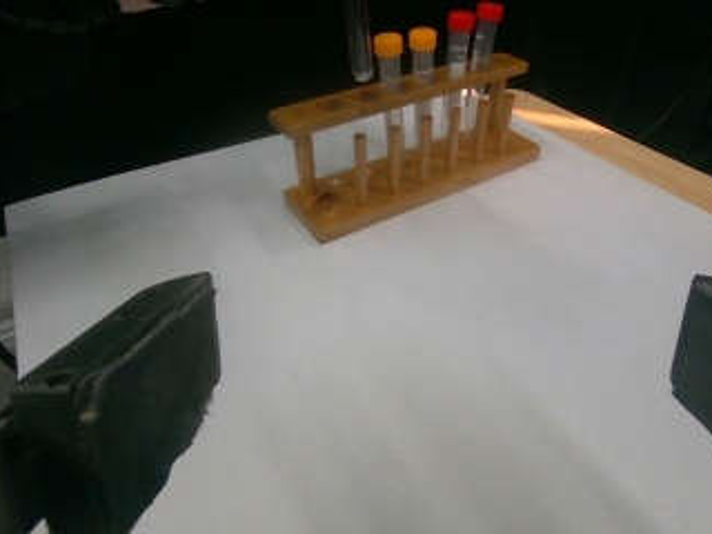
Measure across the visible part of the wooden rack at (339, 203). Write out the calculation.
Real size ≈ 9.1 cm
Edge pixels: (395, 93), (424, 203)
Apparent size = √((424 − 395)² + (203 − 93)²) = 114 px
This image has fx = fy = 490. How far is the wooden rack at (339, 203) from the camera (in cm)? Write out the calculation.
Distance = focal length × real size / apparent size = 490 × 9.1 / 114 = 39.1 cm
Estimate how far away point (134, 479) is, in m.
0.065
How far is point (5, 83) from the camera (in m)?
0.312
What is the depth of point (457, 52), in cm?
40.8
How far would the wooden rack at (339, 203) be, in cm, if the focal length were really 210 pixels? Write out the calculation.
Distance = focal length × real size / apparent size = 210 × 9.1 / 114 = 16.8 cm
